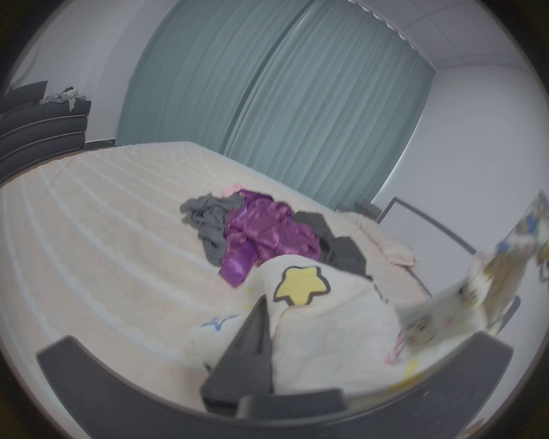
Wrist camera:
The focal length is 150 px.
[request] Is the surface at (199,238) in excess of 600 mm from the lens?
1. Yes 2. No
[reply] 2
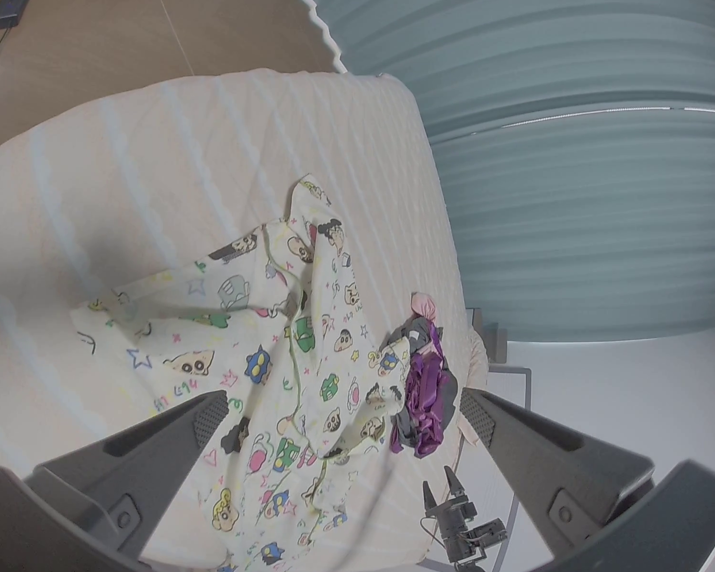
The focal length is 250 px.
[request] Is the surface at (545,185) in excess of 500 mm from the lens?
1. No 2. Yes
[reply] 2
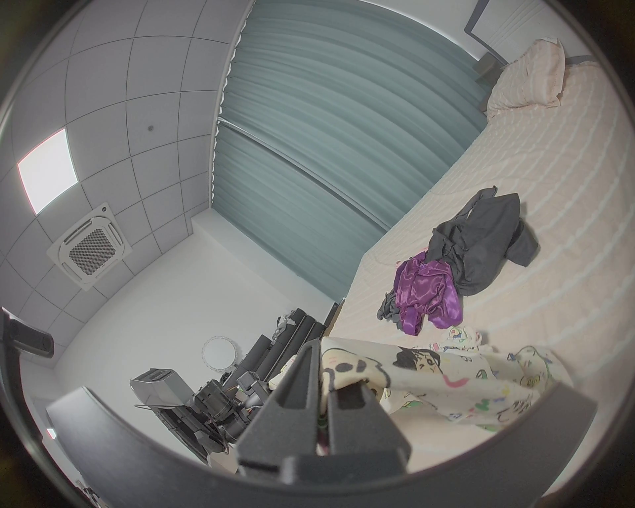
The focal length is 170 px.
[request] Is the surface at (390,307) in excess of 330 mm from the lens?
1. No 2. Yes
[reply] 2
